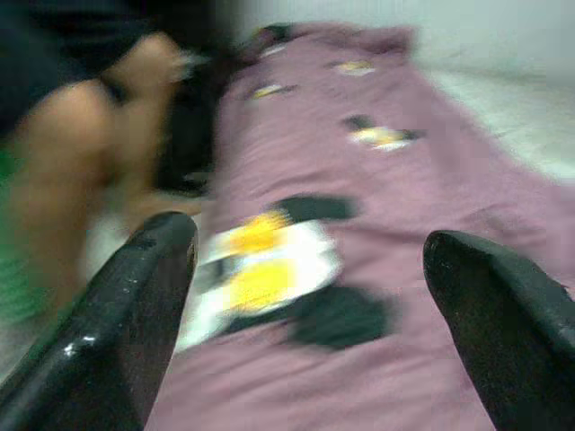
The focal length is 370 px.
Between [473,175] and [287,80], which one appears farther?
[287,80]

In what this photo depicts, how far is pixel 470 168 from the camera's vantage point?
57.5 centimetres

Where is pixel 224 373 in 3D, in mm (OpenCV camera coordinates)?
(-44, 108, 247)

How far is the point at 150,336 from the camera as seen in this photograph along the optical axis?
6.9 cm

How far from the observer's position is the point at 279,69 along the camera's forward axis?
953 millimetres

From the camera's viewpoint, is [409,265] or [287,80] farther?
[287,80]

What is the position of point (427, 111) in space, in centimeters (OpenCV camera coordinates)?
(31.0, -23.1, 82.0)

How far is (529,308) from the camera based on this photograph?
61 mm

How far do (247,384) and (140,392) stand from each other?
0.183 m

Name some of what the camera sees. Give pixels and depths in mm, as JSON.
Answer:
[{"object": "blanket", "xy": [377, 270], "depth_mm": 354}]

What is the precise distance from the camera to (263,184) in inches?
18.78

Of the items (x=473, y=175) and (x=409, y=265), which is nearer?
(x=409, y=265)

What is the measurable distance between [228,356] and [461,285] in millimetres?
215

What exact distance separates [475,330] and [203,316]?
0.281 meters

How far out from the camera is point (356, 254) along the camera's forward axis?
36.5 cm

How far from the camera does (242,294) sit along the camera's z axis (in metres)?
0.322

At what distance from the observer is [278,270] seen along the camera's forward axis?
0.339m

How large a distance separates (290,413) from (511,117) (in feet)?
3.430
